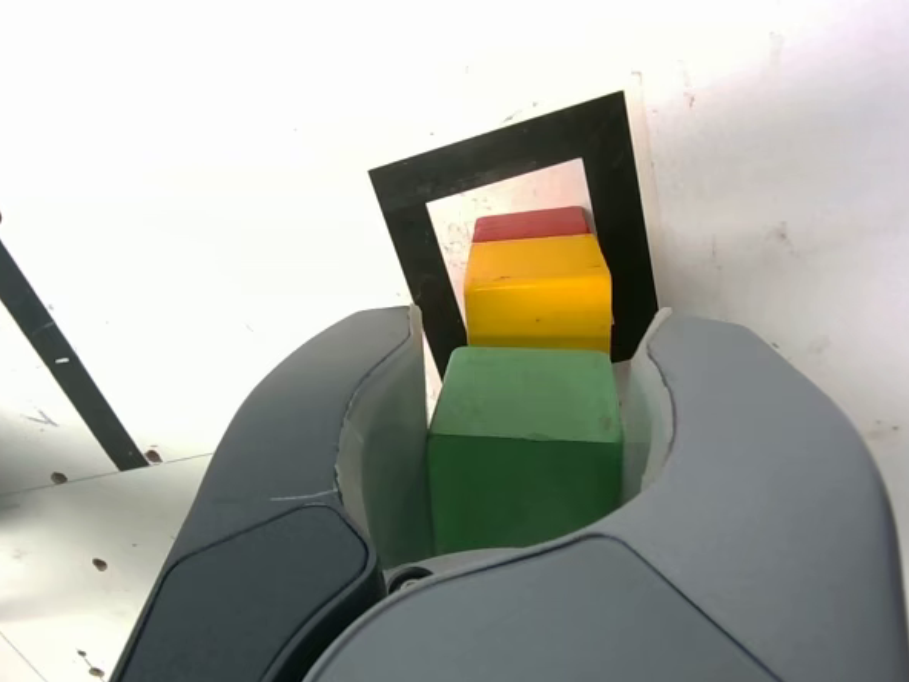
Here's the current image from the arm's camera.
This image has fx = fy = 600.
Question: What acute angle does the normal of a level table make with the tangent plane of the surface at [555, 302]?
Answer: 85 degrees.

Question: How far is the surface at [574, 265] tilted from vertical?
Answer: 0 degrees.

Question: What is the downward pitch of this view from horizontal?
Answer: 63 degrees.

